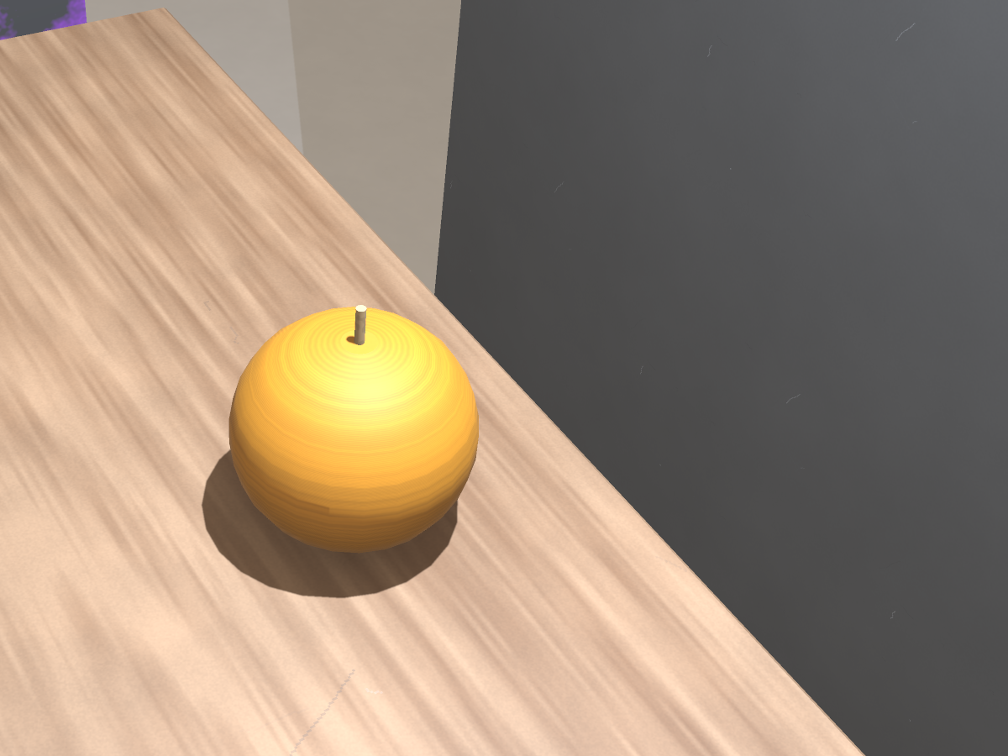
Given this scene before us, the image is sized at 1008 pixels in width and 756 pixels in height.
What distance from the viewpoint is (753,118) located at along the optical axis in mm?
541

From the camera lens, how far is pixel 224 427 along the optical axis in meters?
0.415

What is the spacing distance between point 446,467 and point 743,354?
0.826 feet

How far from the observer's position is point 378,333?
36.4 cm

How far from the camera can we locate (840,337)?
0.538m

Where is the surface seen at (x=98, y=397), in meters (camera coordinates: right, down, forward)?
(-0.111, 0.005, 0.419)

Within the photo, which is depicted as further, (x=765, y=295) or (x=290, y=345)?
(x=765, y=295)

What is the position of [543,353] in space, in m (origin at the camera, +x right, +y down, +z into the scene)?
(0.018, -0.012, 0.716)

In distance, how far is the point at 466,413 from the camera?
1.206 feet

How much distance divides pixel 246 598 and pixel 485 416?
0.092 metres

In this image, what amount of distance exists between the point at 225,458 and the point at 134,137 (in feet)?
0.519

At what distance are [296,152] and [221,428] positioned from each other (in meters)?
0.138

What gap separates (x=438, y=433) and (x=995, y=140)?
206 mm

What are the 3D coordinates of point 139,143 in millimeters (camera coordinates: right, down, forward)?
(-123, -79, 513)

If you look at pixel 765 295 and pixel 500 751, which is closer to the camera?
pixel 500 751

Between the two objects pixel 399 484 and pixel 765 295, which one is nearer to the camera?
pixel 399 484

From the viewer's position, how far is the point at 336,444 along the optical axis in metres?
0.348

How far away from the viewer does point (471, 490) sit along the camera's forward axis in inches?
16.01

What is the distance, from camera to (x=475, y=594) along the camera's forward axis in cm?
38.0

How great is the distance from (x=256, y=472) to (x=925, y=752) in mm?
323

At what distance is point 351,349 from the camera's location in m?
0.358
